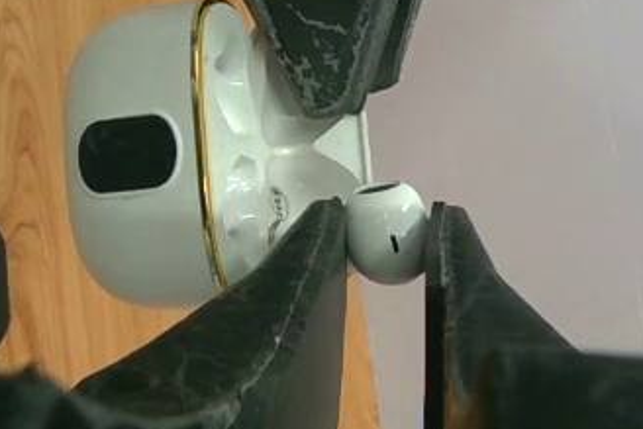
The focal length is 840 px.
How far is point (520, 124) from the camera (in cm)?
67.5
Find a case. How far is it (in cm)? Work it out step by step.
Pixel: (144, 181)
Edge pixels: (72, 230), (279, 69)
Span in the image = √((279 − 72)² + (230 − 69)²) = 262 px
Actual span ≈ 4.6 cm
Distance = focal length × actual span ÷ span in the image = 840 × 4.6 ÷ 262 = 14.7 cm
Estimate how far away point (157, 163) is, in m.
0.14
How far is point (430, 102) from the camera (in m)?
0.71
